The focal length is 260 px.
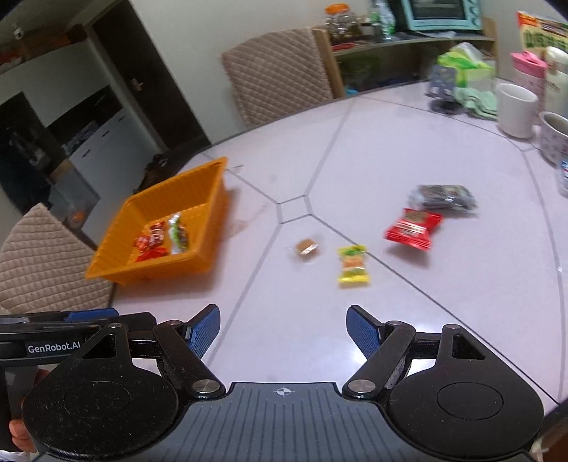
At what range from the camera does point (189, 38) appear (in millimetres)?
1008

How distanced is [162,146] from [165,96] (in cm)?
67.0

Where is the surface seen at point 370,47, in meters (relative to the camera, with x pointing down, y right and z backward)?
(-0.790, 0.349, -0.799)

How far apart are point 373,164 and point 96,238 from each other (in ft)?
7.40

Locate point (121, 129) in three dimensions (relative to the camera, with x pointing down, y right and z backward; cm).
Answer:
(-127.2, -177.6, -232.7)

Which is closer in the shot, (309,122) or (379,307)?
(379,307)

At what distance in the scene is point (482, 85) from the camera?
40.6 centimetres

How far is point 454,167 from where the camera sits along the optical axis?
13.08 inches

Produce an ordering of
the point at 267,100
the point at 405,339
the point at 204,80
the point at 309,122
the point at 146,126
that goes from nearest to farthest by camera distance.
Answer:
the point at 405,339 < the point at 309,122 < the point at 267,100 < the point at 204,80 < the point at 146,126

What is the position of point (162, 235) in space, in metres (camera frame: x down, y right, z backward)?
(-0.019, -0.226, -0.460)

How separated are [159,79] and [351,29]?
2428mm

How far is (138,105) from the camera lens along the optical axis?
254.0cm

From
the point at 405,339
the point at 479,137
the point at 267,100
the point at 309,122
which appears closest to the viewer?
the point at 405,339

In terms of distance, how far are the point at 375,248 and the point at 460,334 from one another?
0.23 m

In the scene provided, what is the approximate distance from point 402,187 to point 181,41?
54.45 inches

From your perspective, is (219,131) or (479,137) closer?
(479,137)

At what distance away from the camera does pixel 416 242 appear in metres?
0.25

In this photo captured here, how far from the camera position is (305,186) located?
1.379 ft

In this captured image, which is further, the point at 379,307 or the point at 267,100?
the point at 267,100

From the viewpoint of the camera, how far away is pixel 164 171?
2738mm

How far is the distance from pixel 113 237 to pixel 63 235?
1.946 feet

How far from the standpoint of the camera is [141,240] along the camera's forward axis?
466 millimetres

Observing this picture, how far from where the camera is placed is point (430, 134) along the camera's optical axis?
1.311ft
